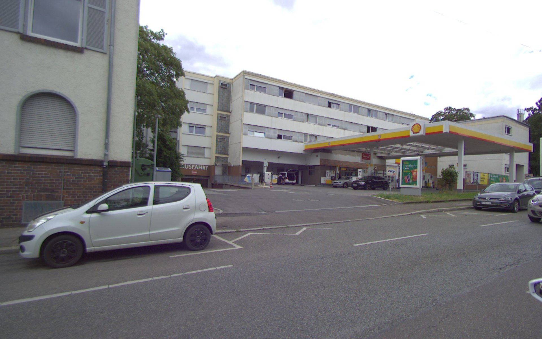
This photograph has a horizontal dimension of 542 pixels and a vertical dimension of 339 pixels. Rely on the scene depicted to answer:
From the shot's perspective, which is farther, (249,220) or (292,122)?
(292,122)

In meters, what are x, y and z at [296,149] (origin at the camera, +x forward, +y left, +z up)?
(37.44, -3.19, 2.88)

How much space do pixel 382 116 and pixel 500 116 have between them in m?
15.8

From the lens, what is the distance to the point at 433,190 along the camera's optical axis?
20579 mm

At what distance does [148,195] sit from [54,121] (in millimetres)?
4878

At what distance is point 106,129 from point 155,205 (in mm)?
4343

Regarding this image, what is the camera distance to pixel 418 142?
32165mm

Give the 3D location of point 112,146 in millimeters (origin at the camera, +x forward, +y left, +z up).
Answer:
(8641, 4984, 743)

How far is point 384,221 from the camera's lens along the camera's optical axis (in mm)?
9906

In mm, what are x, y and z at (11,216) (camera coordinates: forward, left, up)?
(7432, 6989, -1162)

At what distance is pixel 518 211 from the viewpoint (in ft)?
43.0

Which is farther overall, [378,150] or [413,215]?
[378,150]

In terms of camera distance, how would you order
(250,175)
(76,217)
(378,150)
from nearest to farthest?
(76,217)
(250,175)
(378,150)

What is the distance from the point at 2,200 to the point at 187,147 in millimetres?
27622

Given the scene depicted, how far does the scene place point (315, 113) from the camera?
1547 inches

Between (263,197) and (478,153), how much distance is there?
41183 mm

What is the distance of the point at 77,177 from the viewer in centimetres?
814

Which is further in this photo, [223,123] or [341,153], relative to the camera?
[341,153]

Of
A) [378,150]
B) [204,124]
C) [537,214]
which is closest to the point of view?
[537,214]

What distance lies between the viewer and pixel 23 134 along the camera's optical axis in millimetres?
7678

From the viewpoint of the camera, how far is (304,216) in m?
10.6

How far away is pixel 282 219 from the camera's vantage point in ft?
32.4

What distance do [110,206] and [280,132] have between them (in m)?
36.5
